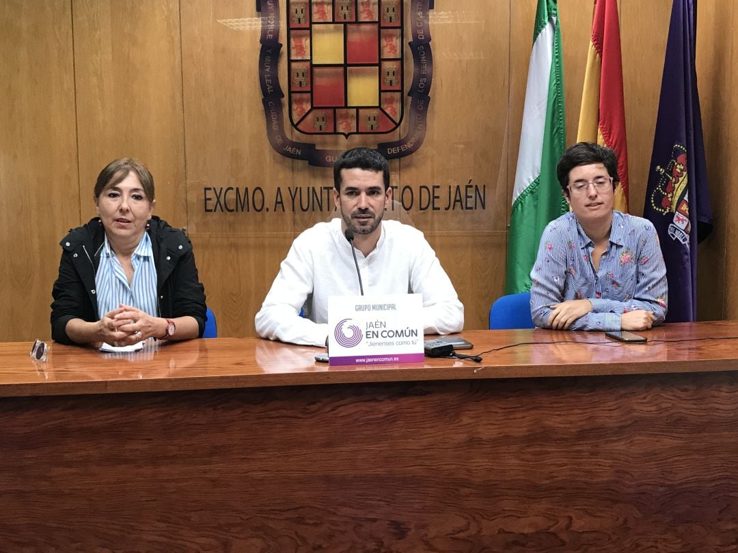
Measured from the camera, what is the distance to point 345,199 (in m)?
2.46

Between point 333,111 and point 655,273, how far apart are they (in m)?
1.78

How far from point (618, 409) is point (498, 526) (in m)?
0.42

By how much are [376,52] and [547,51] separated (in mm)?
826

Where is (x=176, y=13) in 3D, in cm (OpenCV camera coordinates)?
(-95, -130, 353)

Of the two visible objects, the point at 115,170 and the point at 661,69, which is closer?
the point at 115,170

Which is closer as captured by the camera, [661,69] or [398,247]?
[398,247]

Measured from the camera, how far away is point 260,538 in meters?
1.71

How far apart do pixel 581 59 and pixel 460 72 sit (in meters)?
0.62

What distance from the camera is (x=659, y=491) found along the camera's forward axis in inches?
70.6

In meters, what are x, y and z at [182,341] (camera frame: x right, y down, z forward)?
(-0.58, 0.20, 2.23)

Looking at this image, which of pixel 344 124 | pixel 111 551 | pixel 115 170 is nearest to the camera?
pixel 111 551

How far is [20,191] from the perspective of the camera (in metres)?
3.62

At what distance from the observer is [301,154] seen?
3.59 meters

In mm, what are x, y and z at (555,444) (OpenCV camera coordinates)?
(462, 416, 1780)

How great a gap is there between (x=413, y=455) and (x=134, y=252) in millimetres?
1241

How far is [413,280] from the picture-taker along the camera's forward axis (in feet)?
8.38

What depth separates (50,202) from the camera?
11.9 ft

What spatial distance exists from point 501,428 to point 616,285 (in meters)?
1.00

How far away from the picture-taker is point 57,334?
2.22 m

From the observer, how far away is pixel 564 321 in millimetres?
2324

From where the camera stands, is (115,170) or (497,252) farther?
(497,252)

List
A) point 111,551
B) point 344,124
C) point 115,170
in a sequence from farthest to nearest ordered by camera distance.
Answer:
point 344,124
point 115,170
point 111,551
